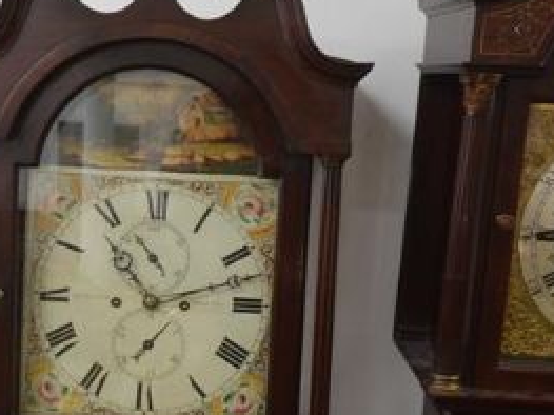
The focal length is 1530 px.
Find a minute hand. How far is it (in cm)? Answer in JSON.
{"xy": [209, 287], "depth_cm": 206.7}
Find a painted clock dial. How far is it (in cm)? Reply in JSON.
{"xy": [150, 266], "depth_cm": 206.4}
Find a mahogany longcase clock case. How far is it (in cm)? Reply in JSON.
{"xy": [144, 270], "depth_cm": 206.5}
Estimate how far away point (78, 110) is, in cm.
202.4
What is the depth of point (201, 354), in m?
2.082
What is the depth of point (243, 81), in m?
1.999
